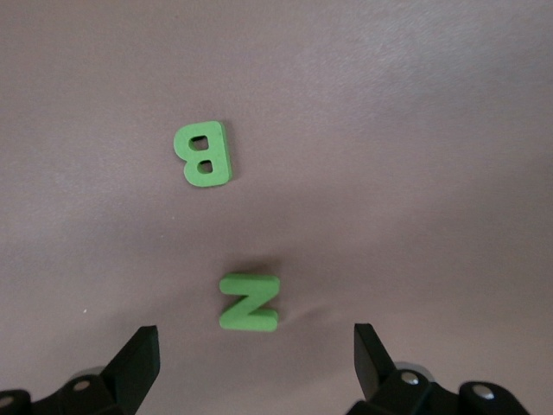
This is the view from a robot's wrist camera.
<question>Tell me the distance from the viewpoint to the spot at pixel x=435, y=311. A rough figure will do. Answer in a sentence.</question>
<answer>Relative to the camera, the spot at pixel x=435, y=311 sits at a depth of 19 centimeters.</answer>
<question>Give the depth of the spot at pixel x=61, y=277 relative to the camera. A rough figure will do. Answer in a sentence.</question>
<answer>Relative to the camera, the spot at pixel x=61, y=277 sits at a depth of 19 centimeters.</answer>
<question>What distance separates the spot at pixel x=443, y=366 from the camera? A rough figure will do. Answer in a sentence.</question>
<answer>The distance between the lens and the spot at pixel x=443, y=366 is 19 centimeters.</answer>
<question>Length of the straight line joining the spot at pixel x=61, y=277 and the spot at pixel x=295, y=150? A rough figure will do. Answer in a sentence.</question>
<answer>The spot at pixel x=61, y=277 and the spot at pixel x=295, y=150 sit about 15 centimeters from each other.</answer>
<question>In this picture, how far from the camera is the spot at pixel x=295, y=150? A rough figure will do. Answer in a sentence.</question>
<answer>Relative to the camera, the spot at pixel x=295, y=150 sits at a depth of 17 centimeters.</answer>
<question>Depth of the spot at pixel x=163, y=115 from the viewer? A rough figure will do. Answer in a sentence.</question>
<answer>By my estimate, the spot at pixel x=163, y=115 is 17 centimeters from the camera.</answer>
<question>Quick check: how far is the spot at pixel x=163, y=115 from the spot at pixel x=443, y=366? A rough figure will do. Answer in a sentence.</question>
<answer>Taking depth into account, the spot at pixel x=163, y=115 and the spot at pixel x=443, y=366 are 21 centimeters apart.</answer>
